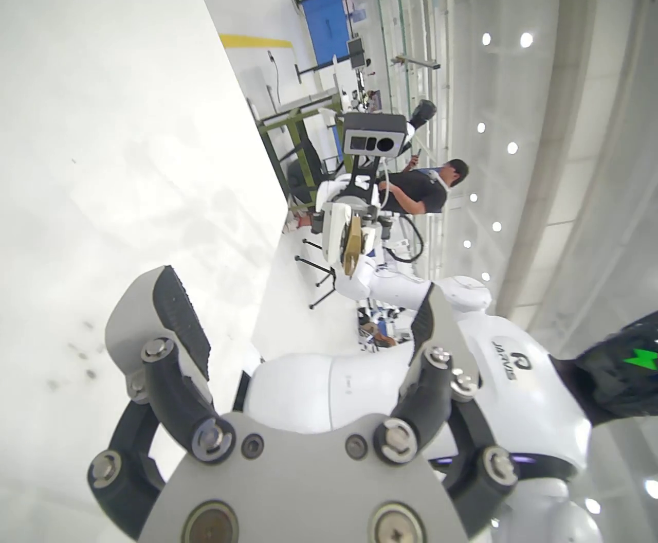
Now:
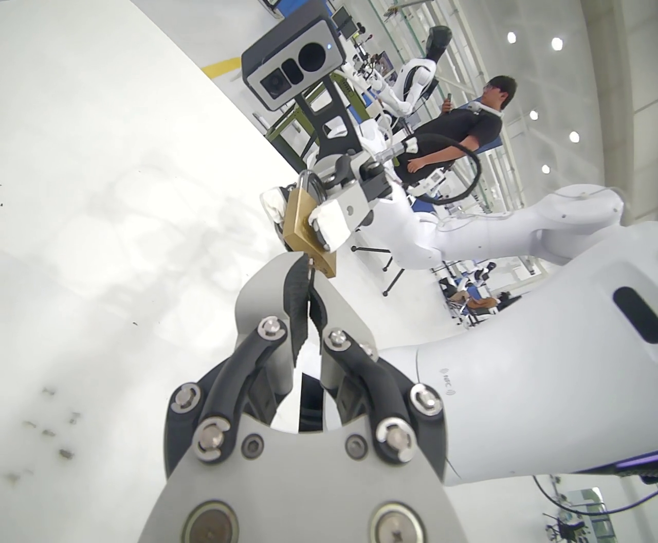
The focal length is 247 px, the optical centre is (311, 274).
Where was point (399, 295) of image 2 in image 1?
[322, 311]
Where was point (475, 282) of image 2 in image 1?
[386, 318]
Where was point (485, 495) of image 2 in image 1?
hidden
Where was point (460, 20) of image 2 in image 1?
[448, 96]
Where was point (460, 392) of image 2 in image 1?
[355, 393]
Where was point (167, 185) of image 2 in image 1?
[190, 177]
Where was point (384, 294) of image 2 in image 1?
[311, 307]
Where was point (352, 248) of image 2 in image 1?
[296, 257]
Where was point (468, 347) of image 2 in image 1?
[369, 363]
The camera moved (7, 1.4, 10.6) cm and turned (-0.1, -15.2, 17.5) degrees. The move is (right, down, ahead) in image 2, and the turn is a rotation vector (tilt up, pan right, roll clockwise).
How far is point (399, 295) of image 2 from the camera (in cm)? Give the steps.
In image 1: (322, 311)
Lens distortion: small
With the camera's turn undone = (322, 311) rotated by (0.1, 15.2, -17.5) degrees = (400, 297)
Shift in y = 297 - 295 = 2 px, too small to triangulate
Depth by eye ~ 324.1 cm
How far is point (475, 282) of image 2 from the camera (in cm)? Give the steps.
In image 1: (386, 318)
Lens distortion: small
With the camera's turn undone = (386, 318) rotated by (0.1, 15.2, -17.5) degrees = (477, 285)
Shift in y = 285 - 282 = 3 px, too small to triangulate
Depth by eye ~ 451.0 cm
